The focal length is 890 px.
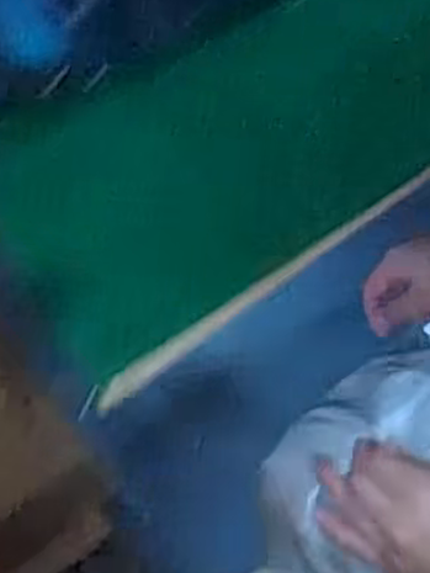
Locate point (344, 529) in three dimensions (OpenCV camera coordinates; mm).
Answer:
(78, 140, 544)

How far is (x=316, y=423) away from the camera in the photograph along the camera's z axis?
616 millimetres

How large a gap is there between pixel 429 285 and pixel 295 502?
0.561 feet

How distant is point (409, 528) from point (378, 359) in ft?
0.487

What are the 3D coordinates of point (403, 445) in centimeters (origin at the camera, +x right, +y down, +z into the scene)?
(11.7, 9.7, 56.0)

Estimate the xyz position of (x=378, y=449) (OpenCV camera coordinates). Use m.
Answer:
(0.101, 0.098, 0.556)

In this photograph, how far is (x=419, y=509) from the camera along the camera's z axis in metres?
0.511

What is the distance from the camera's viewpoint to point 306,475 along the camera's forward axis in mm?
602

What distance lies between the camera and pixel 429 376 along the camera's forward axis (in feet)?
1.946

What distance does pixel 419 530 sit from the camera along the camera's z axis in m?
0.509

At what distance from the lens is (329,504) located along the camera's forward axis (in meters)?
0.553

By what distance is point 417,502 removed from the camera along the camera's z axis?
1.683ft

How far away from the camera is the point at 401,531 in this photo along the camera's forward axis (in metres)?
0.511

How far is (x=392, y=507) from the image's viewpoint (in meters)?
0.517
